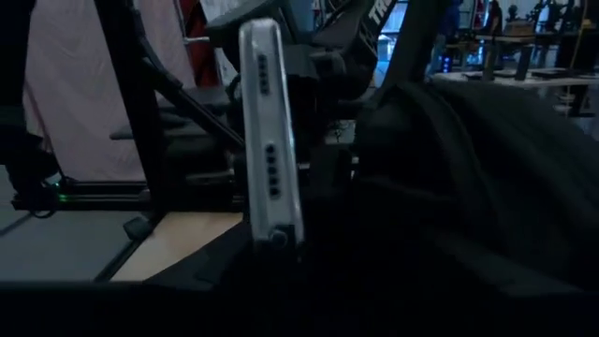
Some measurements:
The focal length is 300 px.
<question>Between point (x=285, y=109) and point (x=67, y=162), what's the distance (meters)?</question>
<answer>2.52 m.</answer>
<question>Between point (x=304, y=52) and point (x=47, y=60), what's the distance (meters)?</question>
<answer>2.27 m.</answer>
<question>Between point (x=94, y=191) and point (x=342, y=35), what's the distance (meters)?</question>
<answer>0.50 m.</answer>
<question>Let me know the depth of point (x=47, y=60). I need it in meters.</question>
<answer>1.80 m.</answer>
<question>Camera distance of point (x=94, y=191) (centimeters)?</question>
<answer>54 cm.</answer>
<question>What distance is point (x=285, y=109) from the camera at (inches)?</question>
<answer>3 in.</answer>
